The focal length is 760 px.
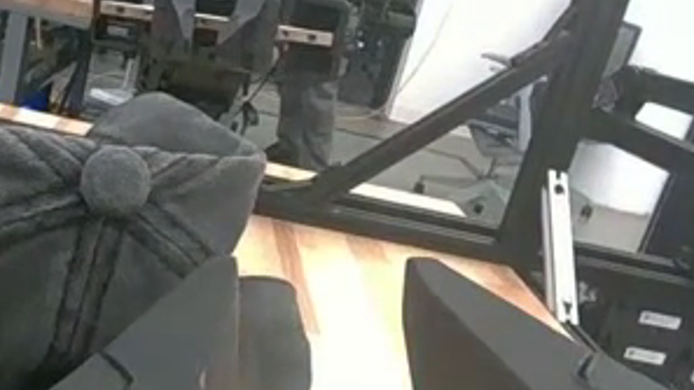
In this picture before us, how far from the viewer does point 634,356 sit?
2.798 feet

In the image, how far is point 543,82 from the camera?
2.536 feet

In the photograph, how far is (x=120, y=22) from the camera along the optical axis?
21.00 inches

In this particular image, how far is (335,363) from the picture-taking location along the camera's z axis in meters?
0.520

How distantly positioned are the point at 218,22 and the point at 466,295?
456mm

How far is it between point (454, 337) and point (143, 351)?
0.035m

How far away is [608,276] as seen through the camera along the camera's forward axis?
83.1 cm

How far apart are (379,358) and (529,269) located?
282 mm

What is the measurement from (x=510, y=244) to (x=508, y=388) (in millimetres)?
741

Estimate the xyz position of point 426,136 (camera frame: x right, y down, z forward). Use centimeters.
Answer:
(7.4, -5.7, 75.0)

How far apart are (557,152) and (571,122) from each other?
3.2cm

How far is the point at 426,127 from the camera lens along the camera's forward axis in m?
0.749

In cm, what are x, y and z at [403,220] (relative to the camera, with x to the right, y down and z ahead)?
(5.5, 2.6, 80.2)

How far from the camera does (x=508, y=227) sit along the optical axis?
805 millimetres

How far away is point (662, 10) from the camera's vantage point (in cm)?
389.3

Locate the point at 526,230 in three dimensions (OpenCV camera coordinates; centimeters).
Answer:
(17.7, 3.4, 78.7)

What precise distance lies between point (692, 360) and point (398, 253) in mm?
358

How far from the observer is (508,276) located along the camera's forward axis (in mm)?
775
